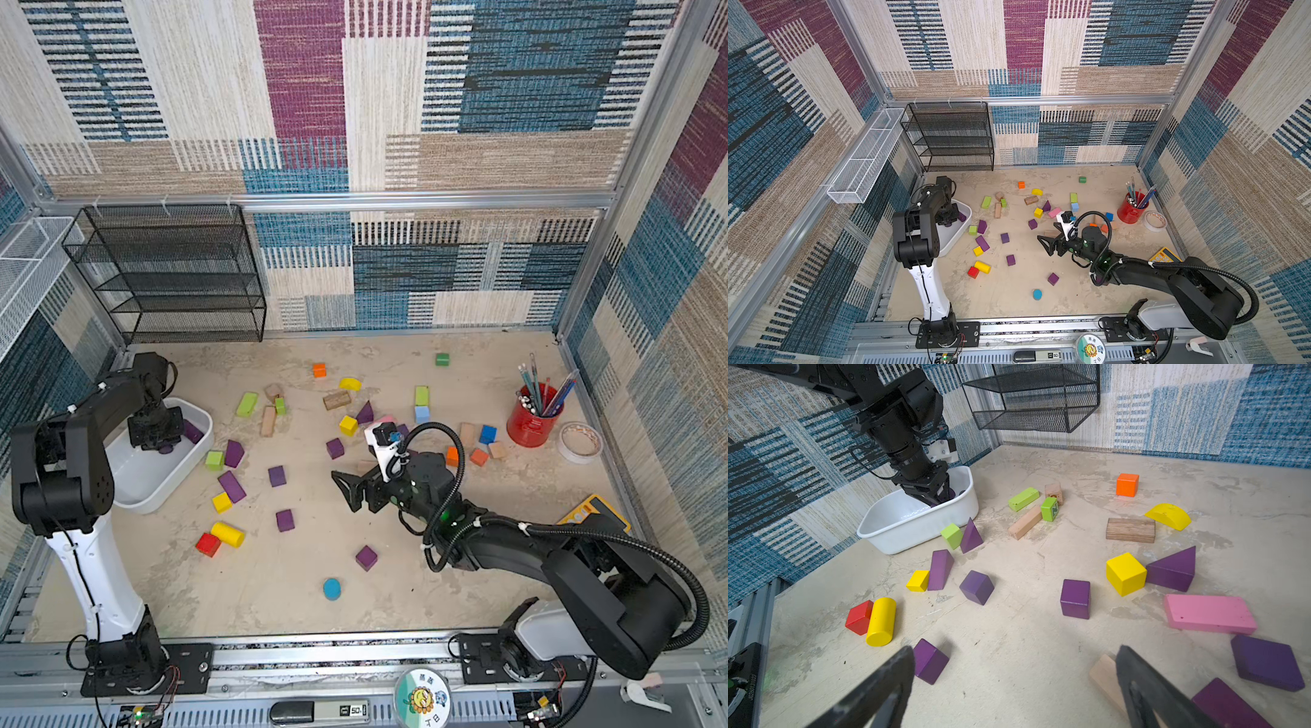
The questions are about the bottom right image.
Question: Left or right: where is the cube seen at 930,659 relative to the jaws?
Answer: left

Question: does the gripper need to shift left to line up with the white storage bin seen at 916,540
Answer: yes

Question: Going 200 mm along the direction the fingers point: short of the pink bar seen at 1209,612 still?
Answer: no

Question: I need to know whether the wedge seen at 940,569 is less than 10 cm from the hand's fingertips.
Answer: no

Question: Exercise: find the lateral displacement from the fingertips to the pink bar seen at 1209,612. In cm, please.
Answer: 18.0 cm to the right

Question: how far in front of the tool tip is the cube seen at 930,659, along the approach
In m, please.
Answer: 0.082 m

